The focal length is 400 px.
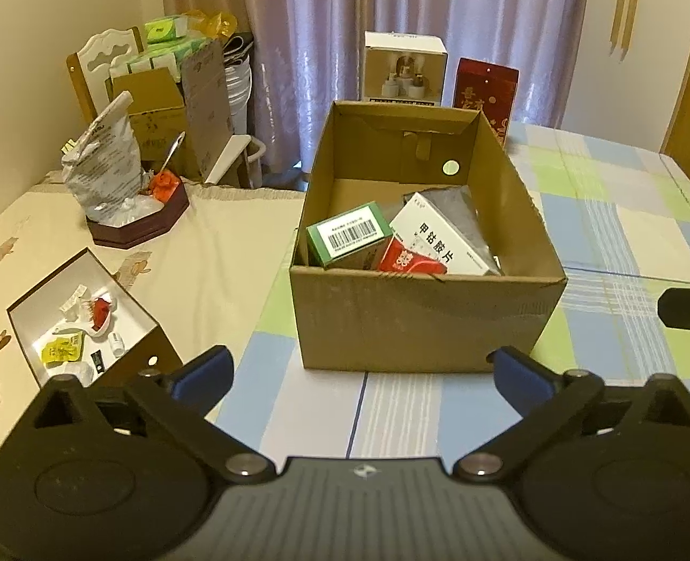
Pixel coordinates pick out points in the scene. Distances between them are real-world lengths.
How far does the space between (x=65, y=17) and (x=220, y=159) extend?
0.95m

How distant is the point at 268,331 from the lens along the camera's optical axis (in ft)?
1.30

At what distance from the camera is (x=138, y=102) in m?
0.95

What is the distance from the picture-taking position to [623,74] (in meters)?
0.86

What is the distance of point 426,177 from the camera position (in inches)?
22.44

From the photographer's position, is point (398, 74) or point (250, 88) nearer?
point (398, 74)

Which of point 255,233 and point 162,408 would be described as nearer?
point 162,408

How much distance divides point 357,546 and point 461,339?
0.941 ft

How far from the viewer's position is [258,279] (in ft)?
2.67

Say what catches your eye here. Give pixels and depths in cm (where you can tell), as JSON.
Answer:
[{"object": "white carton", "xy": [440, 243], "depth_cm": 34.0}, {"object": "checked cloth", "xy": [614, 232], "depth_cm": 50.7}, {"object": "silver pouch", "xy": [458, 211]}, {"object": "red packet", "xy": [405, 259], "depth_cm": 34.2}, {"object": "green carton", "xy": [349, 232], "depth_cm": 27.7}]

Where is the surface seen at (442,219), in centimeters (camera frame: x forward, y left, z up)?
(34.5, -8.7, 5.4)

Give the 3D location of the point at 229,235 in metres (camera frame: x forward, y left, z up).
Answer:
(0.920, 0.278, 0.104)

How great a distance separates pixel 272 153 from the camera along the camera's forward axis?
1.79 meters

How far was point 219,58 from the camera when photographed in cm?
119.3

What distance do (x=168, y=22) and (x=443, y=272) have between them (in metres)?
1.32

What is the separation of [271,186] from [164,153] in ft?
2.67

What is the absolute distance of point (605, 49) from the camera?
3.130 ft
